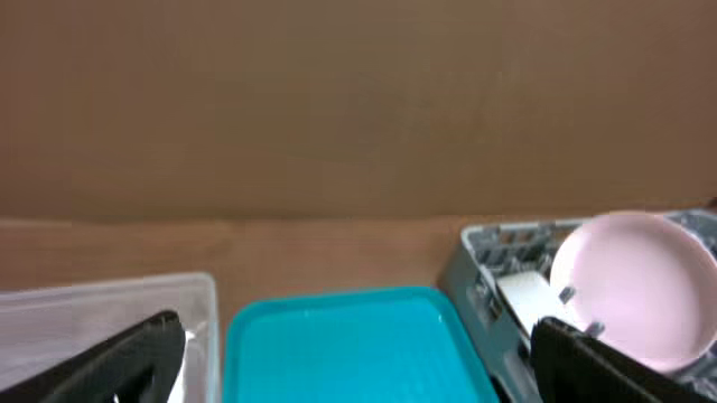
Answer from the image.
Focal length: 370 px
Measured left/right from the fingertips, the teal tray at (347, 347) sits 17 mm left.
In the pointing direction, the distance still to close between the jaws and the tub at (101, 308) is 221 mm.
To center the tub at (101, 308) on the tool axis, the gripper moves 275 mm left and 196 mm down.
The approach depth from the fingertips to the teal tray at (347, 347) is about 261 mm.
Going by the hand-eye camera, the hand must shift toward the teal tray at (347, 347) down.
